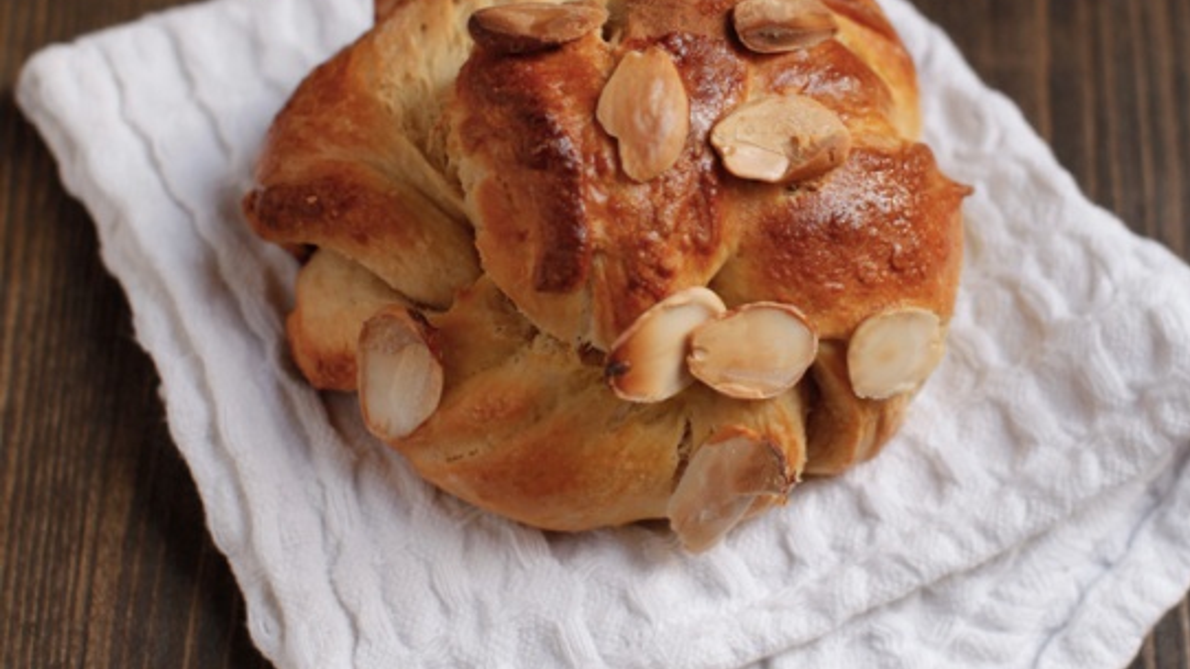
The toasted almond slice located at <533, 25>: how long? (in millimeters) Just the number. 18
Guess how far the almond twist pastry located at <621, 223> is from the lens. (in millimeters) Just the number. 411
